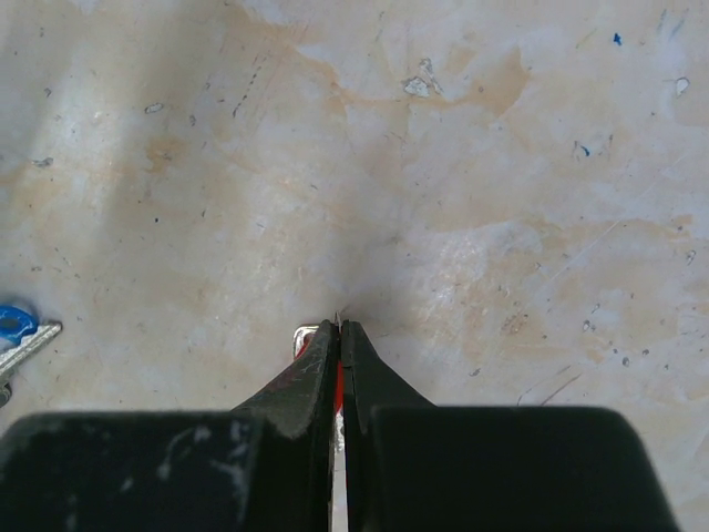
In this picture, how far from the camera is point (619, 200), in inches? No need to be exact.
around 6in
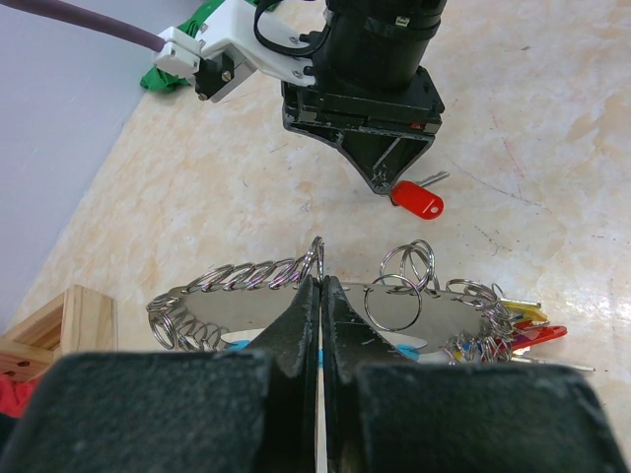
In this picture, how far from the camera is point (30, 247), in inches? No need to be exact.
around 22in
